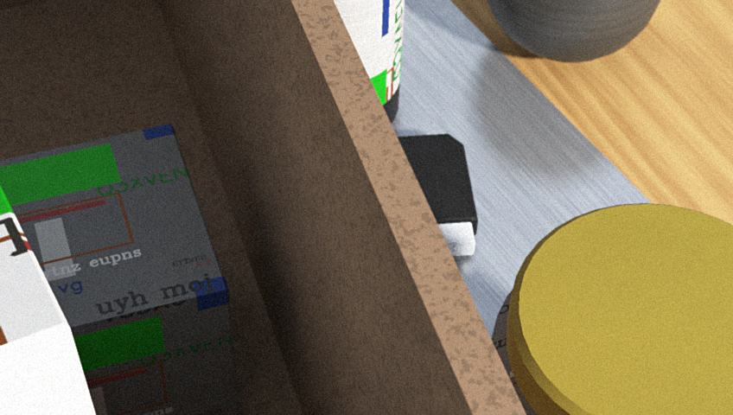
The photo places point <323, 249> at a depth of 365 millimeters.
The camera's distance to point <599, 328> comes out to 366 millimeters.
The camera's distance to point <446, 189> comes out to 511 millimeters.
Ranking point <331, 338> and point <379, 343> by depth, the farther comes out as point <331, 338>.
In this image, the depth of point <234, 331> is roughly 480 millimeters.
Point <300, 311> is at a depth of 421 millimeters.
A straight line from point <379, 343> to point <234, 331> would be 160 millimeters long.
